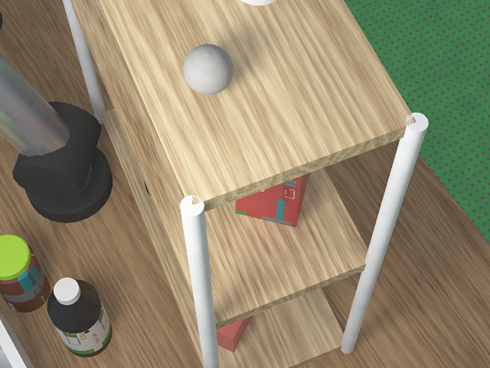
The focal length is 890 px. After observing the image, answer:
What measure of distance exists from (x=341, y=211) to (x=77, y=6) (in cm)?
42.2

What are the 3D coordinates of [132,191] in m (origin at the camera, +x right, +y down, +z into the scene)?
(-0.164, 0.011, 1.291)

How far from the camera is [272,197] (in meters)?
0.91

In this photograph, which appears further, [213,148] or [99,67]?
[99,67]

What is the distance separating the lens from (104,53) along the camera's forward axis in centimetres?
107.0

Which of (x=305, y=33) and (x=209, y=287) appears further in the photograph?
(x=209, y=287)

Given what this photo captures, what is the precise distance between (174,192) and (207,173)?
0.31 metres

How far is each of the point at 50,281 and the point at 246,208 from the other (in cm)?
41.5

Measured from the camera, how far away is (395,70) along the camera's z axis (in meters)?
2.25

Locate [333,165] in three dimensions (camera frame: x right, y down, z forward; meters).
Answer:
(0.132, -0.027, 1.330)

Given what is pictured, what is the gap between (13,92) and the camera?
42.92 inches

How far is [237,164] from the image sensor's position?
682 millimetres

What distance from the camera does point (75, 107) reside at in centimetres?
121.1

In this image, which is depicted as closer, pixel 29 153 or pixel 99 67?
pixel 99 67

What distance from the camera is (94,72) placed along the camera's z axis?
125.7cm

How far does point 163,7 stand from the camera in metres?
0.76

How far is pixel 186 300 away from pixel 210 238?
279 mm

